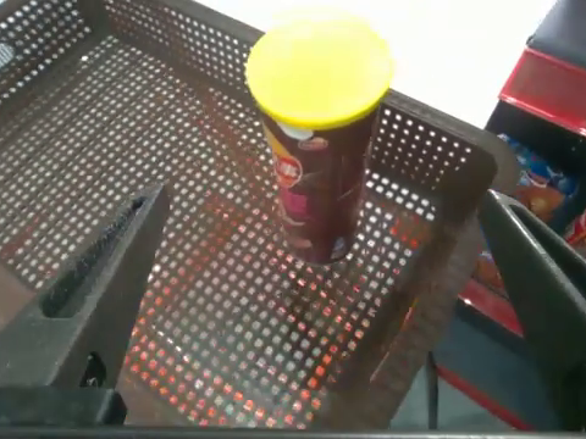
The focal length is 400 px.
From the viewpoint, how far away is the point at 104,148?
0.434 meters

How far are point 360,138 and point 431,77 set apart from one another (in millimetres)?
324

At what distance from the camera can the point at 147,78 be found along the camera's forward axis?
469mm

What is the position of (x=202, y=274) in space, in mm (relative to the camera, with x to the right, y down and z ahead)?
(-84, 51, 373)

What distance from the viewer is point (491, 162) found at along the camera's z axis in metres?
0.336

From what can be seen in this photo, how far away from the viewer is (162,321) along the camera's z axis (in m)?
0.354

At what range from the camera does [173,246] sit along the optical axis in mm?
387

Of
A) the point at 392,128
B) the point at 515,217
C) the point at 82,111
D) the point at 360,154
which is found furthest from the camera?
the point at 82,111

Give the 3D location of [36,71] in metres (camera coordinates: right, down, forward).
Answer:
(-0.290, -0.167, 0.457)

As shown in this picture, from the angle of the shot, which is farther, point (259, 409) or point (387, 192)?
point (387, 192)

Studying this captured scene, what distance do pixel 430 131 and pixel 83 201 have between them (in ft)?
1.117

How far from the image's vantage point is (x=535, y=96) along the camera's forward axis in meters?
0.324

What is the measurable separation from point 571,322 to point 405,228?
12.01 inches

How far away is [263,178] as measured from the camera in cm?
41.3

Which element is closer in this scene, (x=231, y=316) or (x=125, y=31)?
(x=231, y=316)

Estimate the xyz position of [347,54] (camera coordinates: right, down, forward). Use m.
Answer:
(0.028, -0.086, 0.213)

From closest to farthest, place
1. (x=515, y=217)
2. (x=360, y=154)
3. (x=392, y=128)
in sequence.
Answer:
(x=515, y=217) → (x=360, y=154) → (x=392, y=128)

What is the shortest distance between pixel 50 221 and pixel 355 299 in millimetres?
308

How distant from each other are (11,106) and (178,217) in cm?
24.1

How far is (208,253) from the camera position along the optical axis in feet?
1.254

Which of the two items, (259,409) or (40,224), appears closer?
(259,409)

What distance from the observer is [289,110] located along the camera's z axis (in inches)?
7.98

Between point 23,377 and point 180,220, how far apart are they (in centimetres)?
34.0
